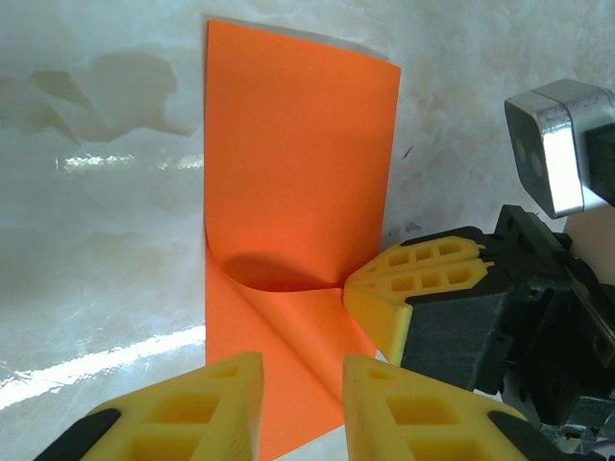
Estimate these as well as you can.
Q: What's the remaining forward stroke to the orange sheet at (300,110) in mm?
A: around 93 mm
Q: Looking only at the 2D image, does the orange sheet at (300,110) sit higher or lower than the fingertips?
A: higher
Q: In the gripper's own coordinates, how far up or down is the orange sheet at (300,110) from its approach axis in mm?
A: up: 49 mm
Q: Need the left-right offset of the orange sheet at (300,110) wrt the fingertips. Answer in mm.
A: left: 2 mm
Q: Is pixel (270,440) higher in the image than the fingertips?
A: no
